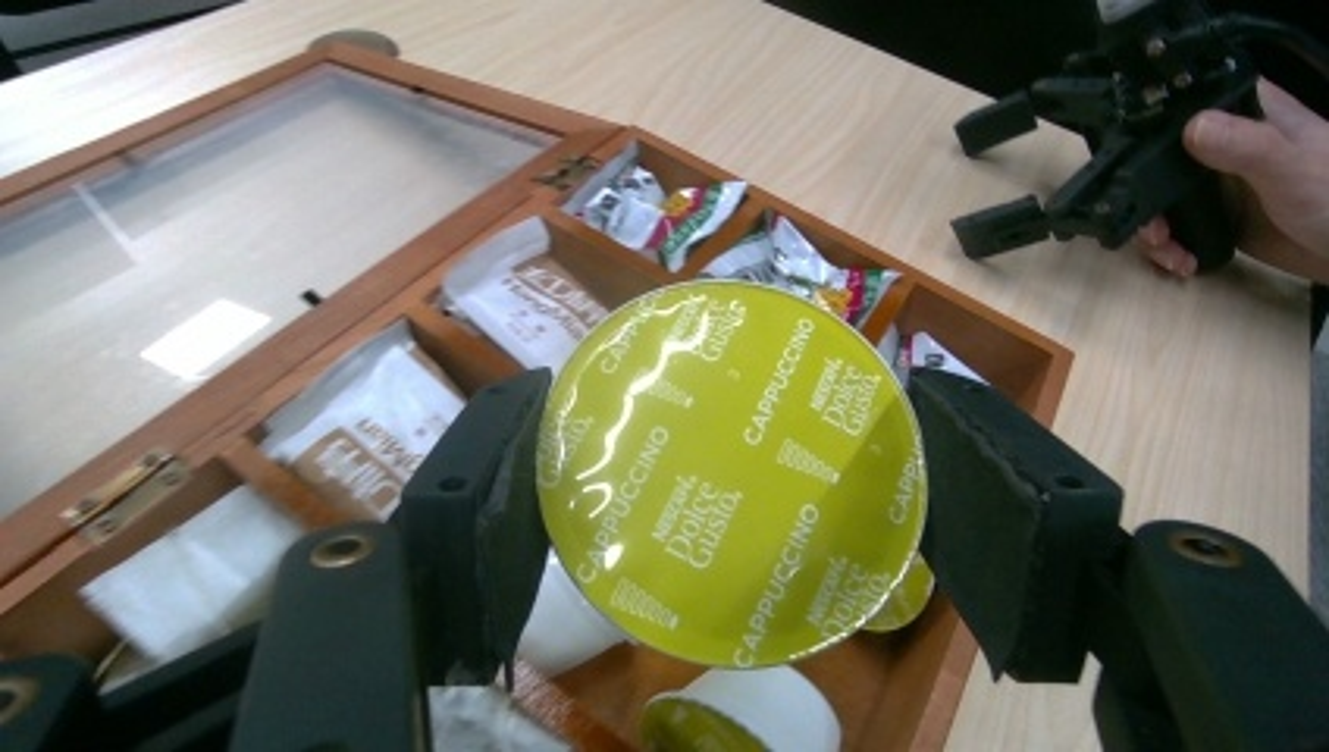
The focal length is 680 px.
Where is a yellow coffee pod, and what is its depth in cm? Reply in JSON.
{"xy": [731, 459], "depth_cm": 8.7}
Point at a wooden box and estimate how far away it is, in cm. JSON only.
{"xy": [130, 477], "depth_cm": 17.2}
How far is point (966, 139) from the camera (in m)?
0.396
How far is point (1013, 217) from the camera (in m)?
0.318
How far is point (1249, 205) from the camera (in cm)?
32.8
